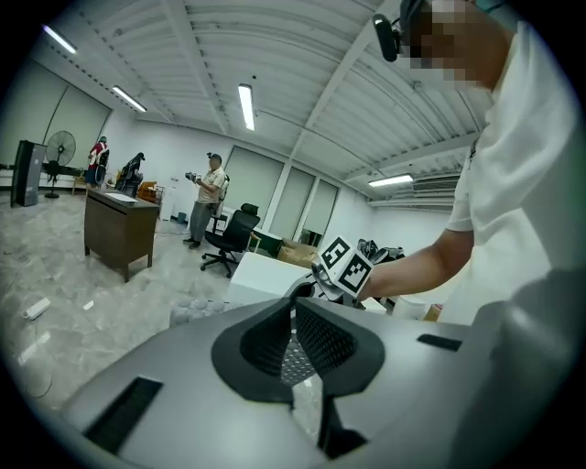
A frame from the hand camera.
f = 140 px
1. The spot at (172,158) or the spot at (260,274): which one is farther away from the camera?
the spot at (172,158)
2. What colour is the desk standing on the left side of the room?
The desk is brown.
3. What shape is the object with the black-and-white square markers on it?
Like a cube
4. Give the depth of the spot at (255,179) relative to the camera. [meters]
~3.75 m
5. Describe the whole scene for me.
This is a wide indoor room with a pale, shiny floor, a ribbed white ceiling and strip lights. A person in a white top is close by on the right, and another person stands further back holding something up. There is also a desk, an office chair and a standing fan, with dark gripper jaws at the front.
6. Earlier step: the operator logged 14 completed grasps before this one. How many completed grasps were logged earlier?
14 grasps
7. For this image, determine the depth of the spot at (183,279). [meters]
~1.34 m
